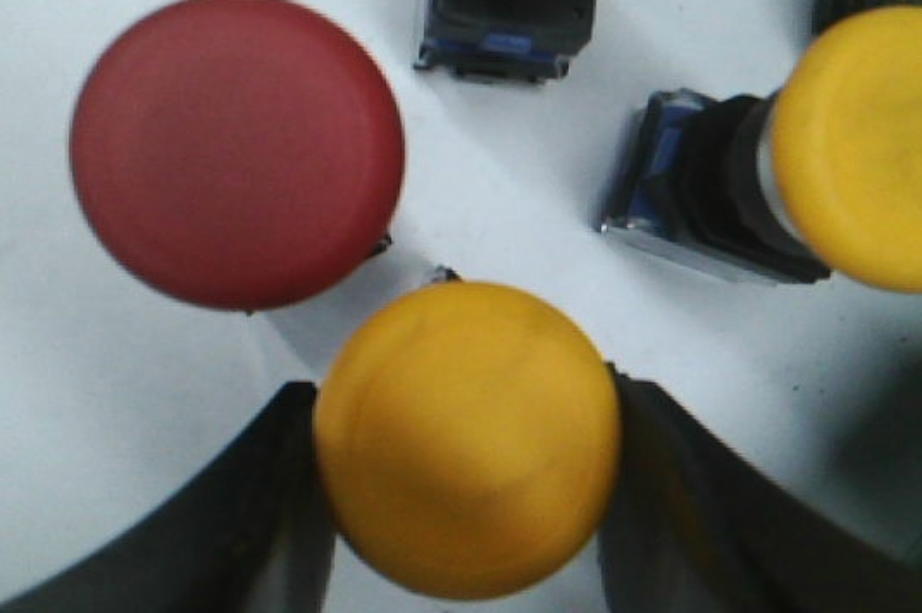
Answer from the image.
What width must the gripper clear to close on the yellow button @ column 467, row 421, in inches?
1.5 inches
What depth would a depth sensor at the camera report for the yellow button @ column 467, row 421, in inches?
4.1 inches
